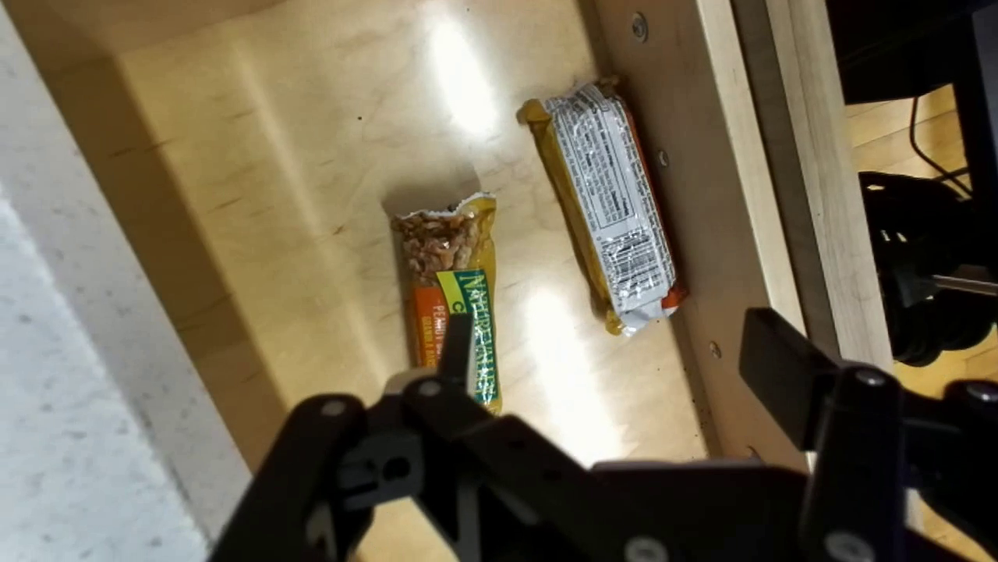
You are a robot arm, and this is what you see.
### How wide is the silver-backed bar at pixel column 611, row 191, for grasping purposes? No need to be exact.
4 centimetres

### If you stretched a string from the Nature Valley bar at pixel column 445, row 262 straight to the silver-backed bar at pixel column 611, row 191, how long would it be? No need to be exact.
9 centimetres

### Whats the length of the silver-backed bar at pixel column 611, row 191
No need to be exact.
12 centimetres

